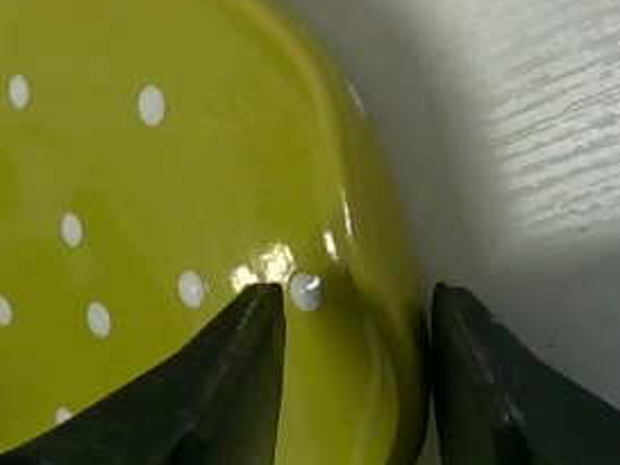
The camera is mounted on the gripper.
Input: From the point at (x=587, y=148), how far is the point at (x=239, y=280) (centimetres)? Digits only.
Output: 7.1
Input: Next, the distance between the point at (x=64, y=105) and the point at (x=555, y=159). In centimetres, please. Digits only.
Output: 10.6
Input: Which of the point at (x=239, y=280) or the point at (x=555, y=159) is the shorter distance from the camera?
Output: point at (x=555, y=159)
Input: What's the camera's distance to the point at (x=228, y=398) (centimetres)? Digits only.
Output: 10.3
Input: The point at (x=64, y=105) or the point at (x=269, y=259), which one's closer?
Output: point at (x=269, y=259)
